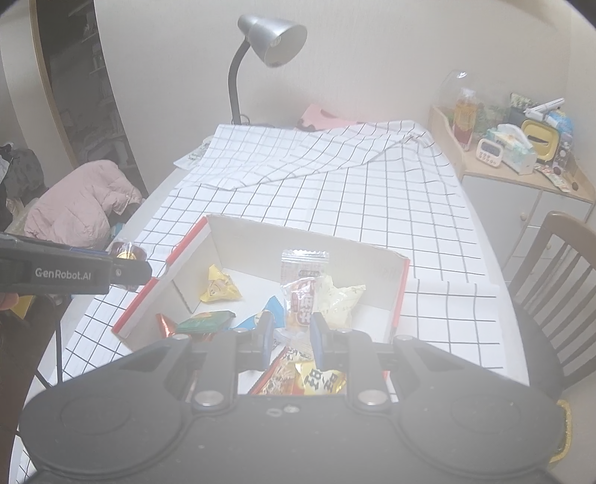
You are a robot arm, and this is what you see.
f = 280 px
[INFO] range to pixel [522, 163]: 54.8 cm
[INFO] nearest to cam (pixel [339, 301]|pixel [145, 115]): Pixel [339, 301]
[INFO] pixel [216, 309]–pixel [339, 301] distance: 18.5 cm
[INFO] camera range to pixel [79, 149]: 243.4 cm
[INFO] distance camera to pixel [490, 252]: 42.4 cm
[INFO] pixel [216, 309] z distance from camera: 39.8 cm
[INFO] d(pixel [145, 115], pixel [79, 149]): 253.4 cm
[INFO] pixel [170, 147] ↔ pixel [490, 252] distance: 119.9 cm
